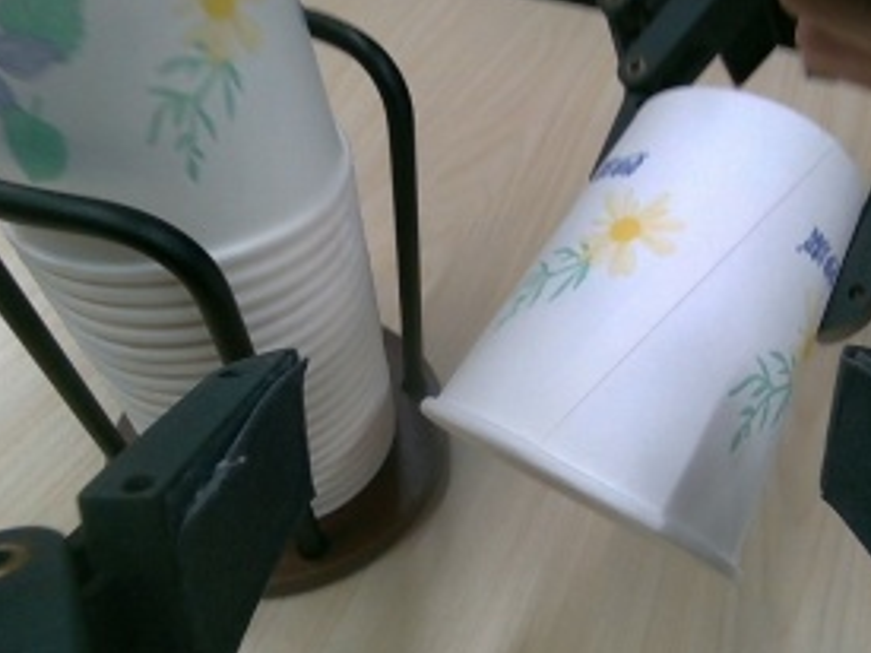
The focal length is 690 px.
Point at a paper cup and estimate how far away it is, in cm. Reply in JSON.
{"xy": [625, 378], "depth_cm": 11.0}
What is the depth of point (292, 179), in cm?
13.4
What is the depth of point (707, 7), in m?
0.162
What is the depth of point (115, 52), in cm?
10.4
